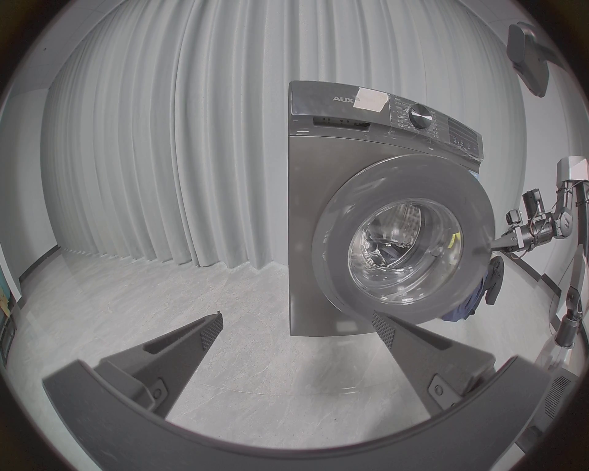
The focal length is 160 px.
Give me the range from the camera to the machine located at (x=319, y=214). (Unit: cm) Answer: Looks like 36.9 centimetres.
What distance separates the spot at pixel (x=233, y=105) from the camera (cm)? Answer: Maybe 65.1 centimetres.
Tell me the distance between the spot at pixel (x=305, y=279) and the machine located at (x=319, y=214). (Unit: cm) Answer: About 19.7 centimetres apart.
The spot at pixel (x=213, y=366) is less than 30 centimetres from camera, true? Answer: No
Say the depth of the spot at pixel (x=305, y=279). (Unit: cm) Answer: Somewhere near 45.4 centimetres.
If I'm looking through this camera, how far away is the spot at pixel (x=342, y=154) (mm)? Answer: 308 millimetres or so.
